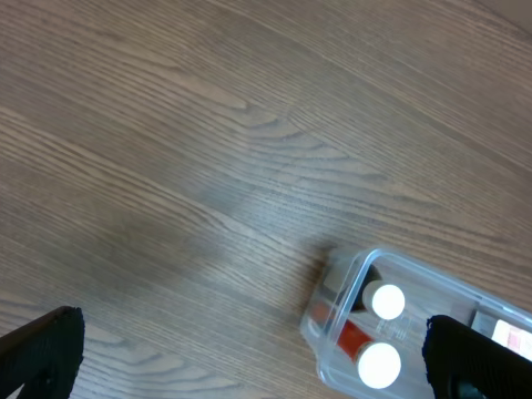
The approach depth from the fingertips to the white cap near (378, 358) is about 12.2 centimeters.
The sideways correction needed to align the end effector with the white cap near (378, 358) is 9.5 centimeters right.
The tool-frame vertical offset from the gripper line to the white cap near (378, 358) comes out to 15.6 centimeters down.
